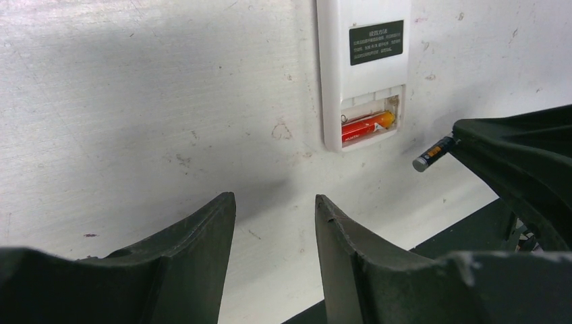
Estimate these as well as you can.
sideways offset of the reddish battery seen at (376, 123) from fingertips:
2 inches right
the dark battery seen at (440, 148) left or right of hand:
Right
